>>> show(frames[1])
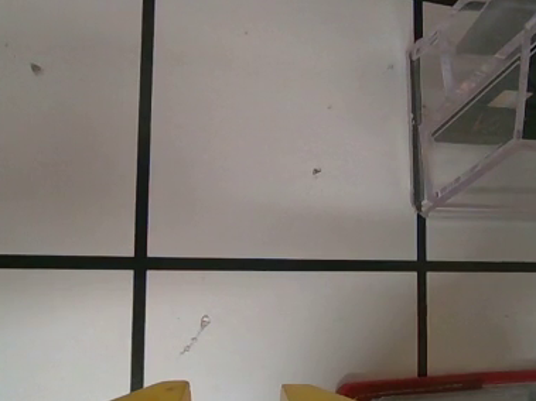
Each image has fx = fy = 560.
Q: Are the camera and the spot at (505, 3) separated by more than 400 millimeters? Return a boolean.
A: false
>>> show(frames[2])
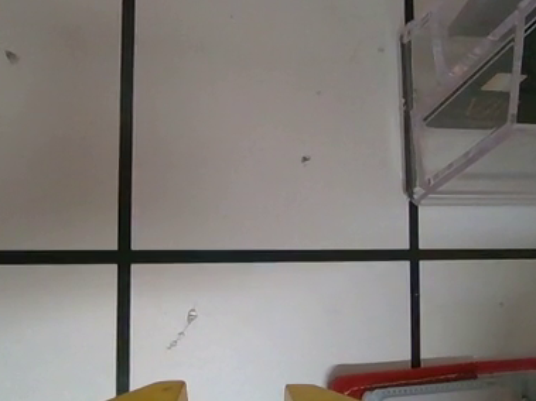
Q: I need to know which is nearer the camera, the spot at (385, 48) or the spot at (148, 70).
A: the spot at (148, 70)
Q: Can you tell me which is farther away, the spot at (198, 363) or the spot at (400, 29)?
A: the spot at (400, 29)
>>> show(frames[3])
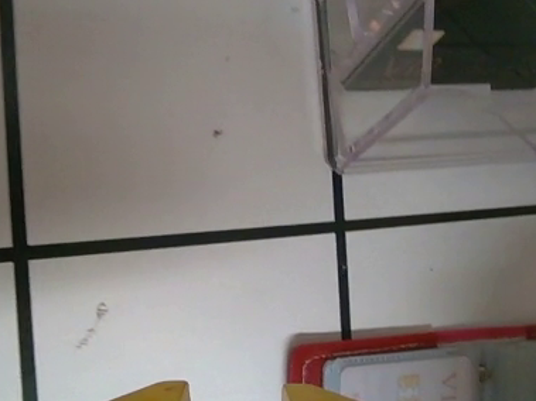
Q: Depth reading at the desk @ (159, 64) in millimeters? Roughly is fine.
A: 162 millimeters
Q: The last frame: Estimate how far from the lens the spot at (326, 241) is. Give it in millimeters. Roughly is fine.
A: 185 millimeters
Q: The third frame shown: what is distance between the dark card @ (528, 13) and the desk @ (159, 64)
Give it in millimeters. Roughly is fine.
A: 108 millimeters
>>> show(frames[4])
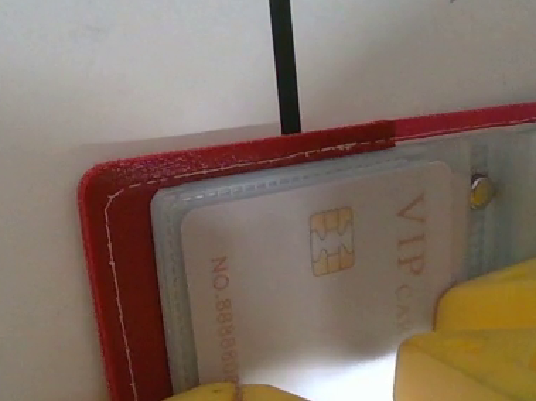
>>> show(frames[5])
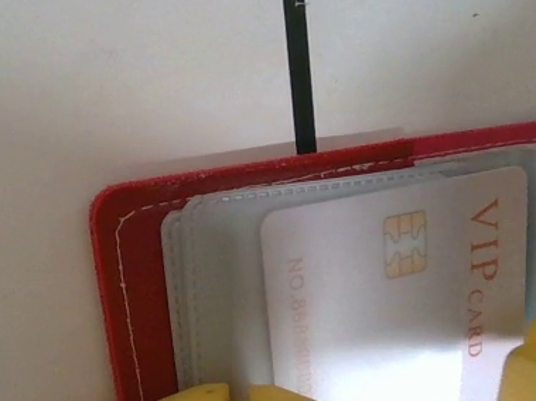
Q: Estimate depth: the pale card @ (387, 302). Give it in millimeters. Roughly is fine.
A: 100 millimeters
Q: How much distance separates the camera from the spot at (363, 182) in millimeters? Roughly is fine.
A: 97 millimeters
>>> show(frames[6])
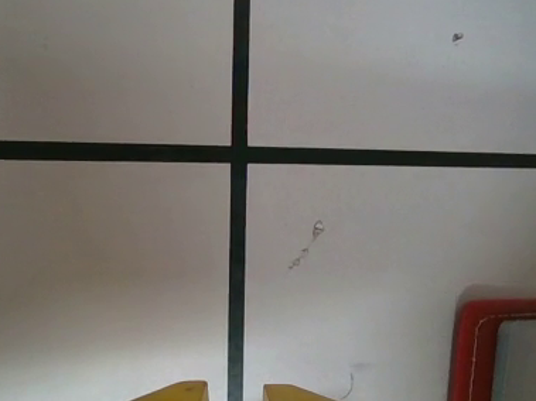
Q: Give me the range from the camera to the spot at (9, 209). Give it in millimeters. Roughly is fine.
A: 113 millimeters
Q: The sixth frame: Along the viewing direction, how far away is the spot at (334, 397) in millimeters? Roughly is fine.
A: 142 millimeters
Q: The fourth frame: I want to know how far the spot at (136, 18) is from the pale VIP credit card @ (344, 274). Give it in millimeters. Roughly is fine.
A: 55 millimeters
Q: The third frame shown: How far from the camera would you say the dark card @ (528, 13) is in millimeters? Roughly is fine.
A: 167 millimeters
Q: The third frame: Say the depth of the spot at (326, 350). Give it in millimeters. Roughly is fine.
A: 181 millimeters
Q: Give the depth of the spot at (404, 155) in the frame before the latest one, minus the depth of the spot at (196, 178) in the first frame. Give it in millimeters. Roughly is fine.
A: -70 millimeters
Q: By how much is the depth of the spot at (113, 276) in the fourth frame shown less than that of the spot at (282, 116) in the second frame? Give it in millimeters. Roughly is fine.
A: 96 millimeters
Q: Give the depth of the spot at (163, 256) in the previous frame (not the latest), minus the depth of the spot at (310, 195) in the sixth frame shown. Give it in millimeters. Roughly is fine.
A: -50 millimeters
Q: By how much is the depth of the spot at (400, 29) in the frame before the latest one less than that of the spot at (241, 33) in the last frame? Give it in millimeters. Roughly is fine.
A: 27 millimeters
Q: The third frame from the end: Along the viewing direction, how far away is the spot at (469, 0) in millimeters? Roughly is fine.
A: 111 millimeters
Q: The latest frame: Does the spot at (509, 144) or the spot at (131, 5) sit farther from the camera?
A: the spot at (509, 144)
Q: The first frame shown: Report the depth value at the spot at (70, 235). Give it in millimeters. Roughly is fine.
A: 158 millimeters
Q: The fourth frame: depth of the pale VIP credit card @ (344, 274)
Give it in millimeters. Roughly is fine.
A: 100 millimeters
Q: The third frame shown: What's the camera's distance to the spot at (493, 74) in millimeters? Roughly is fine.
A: 199 millimeters
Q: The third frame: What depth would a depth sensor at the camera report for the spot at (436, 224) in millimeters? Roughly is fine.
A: 206 millimeters
